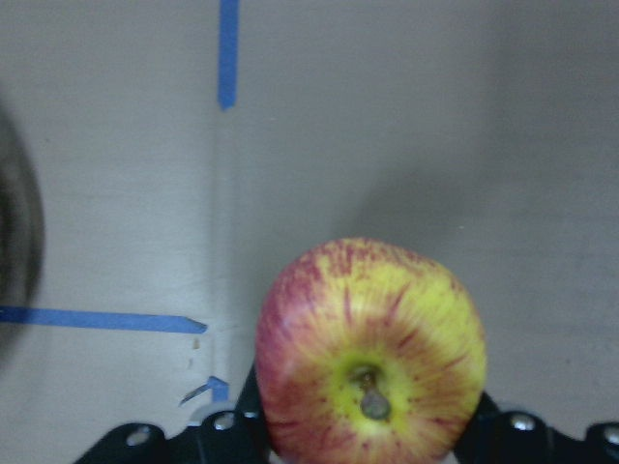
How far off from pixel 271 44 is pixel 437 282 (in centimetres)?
15.7

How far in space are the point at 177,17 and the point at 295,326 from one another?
0.180m

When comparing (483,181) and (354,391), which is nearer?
(354,391)

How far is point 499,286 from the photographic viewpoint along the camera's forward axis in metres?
0.235

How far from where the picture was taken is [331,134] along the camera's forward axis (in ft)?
0.750

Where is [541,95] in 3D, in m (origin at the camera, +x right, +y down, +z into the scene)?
(0.112, -0.067, 0.220)

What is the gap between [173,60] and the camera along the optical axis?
228 mm

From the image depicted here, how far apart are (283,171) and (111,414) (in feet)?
0.569

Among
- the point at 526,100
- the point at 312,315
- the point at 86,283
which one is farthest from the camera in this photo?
the point at 86,283

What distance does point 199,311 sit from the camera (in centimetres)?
24.7

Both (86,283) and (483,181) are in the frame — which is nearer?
(483,181)

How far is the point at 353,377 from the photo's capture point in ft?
0.400

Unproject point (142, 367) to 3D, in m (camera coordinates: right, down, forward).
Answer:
(-0.097, 0.078, 0.254)

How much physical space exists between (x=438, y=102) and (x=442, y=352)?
0.476 feet

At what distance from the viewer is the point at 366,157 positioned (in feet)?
0.752

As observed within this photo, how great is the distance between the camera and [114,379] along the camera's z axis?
10.09 inches

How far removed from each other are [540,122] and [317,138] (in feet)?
0.364

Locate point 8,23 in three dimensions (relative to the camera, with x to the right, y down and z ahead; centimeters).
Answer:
(-15.9, -10.8, 23.0)

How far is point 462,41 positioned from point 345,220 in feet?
0.345

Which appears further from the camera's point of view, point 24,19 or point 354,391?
point 24,19

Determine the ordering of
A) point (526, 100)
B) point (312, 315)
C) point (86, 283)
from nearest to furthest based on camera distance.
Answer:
point (312, 315) → point (526, 100) → point (86, 283)

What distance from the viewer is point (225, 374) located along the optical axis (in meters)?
0.252

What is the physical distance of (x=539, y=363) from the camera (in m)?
0.240
